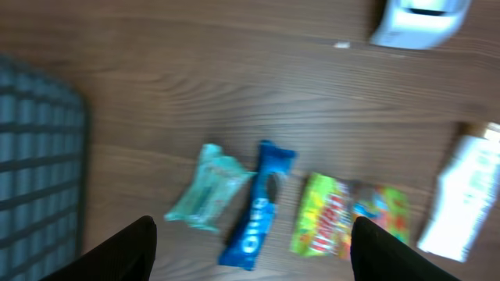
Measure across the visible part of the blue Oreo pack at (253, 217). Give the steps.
True size ≈ 18.4 cm
Edge pixels: (236, 266), (278, 148)
Size in the image = √((278 - 236)² + (266 - 148)²) = 125 px
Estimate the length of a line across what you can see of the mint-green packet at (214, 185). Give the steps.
True size ≈ 11.4 cm
Edge pixels: (191, 226), (230, 157)
Size in the image = √((230 - 191)² + (226 - 157)²) = 79 px
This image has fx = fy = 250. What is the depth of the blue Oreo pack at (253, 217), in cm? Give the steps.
Depth = focal length · true size / size in the image = 250 · 18.4 / 125 = 36.8 cm
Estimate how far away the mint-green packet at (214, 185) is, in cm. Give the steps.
Depth = focal length · true size / size in the image = 250 · 11.4 / 79 = 36.1 cm
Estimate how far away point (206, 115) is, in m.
0.397
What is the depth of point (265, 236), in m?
0.375
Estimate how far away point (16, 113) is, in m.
0.247
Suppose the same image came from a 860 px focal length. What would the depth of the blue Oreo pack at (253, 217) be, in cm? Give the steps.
Depth = focal length · true size / size in the image = 860 · 18.4 / 125 = 126.6 cm
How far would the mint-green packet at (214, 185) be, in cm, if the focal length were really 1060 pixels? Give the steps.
Depth = focal length · true size / size in the image = 1060 · 11.4 / 79 = 153.0 cm
